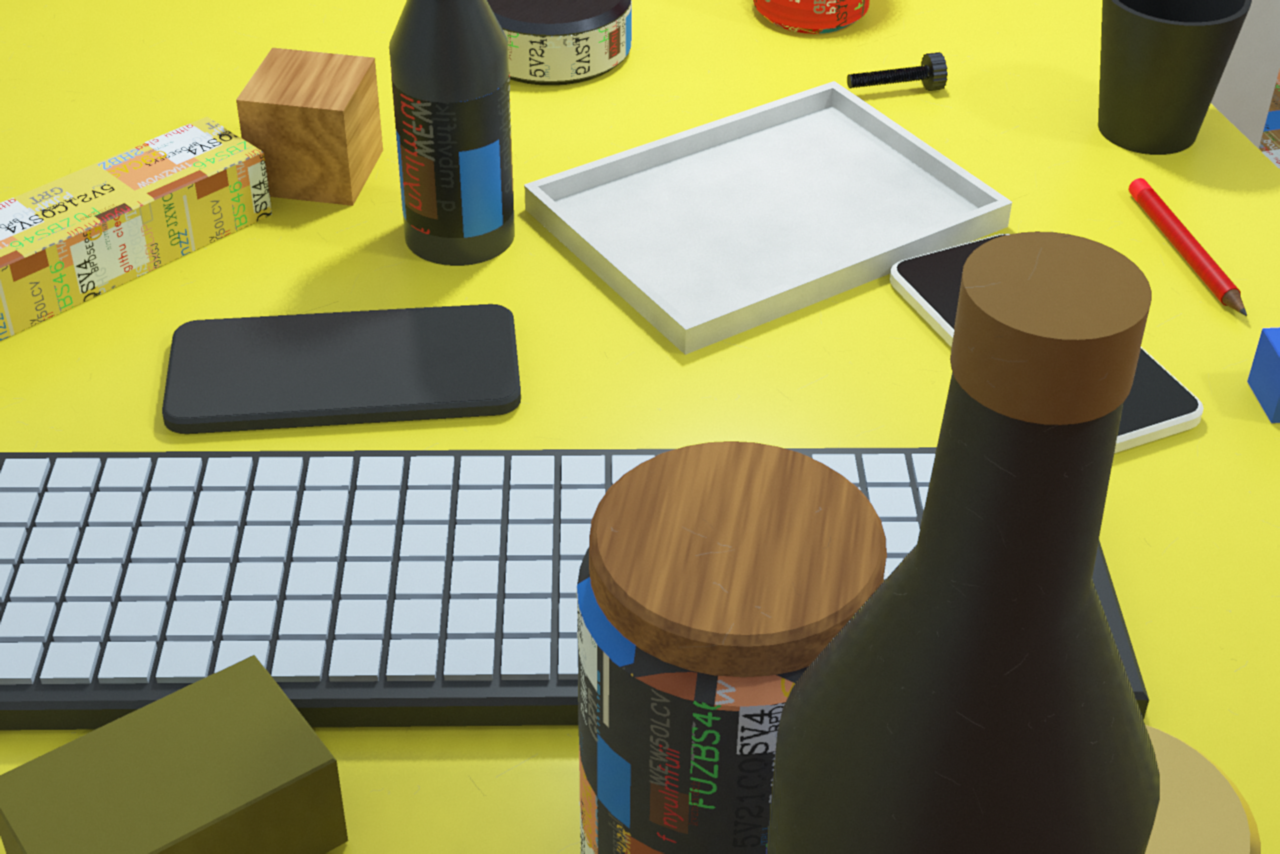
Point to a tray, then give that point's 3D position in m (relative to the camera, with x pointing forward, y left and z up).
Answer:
[762,213], at (0.851, -0.057, 0.099)

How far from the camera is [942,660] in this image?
0.328 m

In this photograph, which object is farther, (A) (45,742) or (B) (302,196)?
(B) (302,196)

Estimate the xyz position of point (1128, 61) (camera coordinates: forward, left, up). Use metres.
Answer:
(0.872, -0.232, 0.173)

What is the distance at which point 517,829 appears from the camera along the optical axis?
58.2 centimetres

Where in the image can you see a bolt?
(925, 73)

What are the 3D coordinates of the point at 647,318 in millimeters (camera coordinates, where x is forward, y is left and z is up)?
(791, -3, 47)

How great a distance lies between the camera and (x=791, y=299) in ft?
2.599

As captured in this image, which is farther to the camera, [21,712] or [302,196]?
[302,196]

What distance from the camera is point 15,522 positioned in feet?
2.179

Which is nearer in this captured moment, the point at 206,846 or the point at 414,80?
the point at 206,846

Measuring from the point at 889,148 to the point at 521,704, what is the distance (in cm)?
40.3

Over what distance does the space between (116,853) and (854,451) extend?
12.38 inches

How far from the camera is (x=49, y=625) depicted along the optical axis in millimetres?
627

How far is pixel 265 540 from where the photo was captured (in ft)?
2.160

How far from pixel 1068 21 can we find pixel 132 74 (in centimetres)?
50.3

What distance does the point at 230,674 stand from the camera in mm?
577

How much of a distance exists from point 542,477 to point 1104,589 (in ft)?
0.681

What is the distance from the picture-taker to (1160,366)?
757mm
